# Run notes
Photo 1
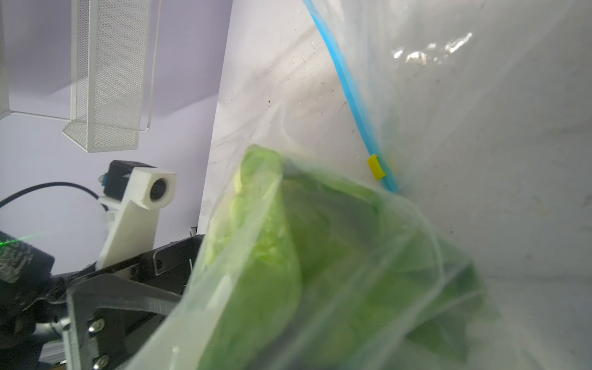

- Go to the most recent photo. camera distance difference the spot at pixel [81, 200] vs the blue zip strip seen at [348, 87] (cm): 32.7
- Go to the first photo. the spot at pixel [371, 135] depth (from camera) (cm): 15.7
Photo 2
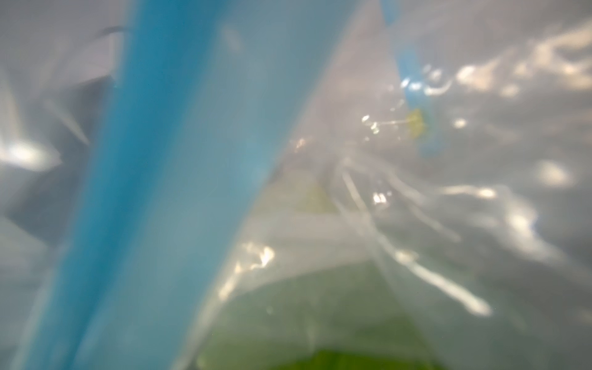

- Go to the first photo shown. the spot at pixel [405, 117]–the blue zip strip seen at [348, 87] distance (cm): 5.6
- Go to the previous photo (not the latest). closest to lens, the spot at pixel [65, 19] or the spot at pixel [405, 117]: spot at pixel [405, 117]
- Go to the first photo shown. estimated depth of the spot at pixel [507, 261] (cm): 9.7
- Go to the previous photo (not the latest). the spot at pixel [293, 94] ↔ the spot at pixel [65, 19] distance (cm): 42.6
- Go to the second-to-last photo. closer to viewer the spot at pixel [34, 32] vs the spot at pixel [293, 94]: spot at pixel [293, 94]
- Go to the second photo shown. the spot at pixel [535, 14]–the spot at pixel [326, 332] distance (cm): 13.9
